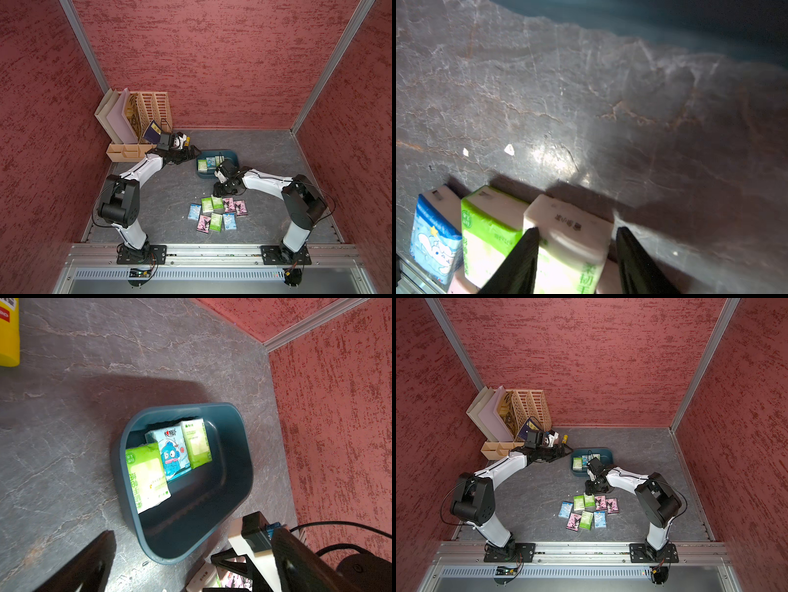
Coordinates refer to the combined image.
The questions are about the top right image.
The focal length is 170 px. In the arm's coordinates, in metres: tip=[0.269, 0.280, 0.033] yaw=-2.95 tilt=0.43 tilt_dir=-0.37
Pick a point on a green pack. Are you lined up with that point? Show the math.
Green pack: pixel (569, 239)
Going straight down, the gripper lands at: (576, 237)
Error right in the picture ≈ -0.002 m
Error up in the picture ≈ 0.002 m
Picture right, in the arm's axes = (cos(yaw), sin(yaw)) = (cos(-2.95), sin(-2.95)) = (-0.982, -0.190)
Picture up, in the arm's axes = (-sin(yaw), cos(yaw)) = (0.190, -0.982)
Move = error right × picture right + error up × picture up = -0.002 × (-0.982, -0.190) + 0.002 × (0.190, -0.982) = (0.002, -0.002) m
Goal = tip + move = (0.269, 0.280) + (0.002, -0.002) = (0.271, 0.278) m
Distance to move = √(0.002² + (-0.002)²) = 0.003 m
Lined up (within 0.02 m)? 0.003 < 0.02, so yes
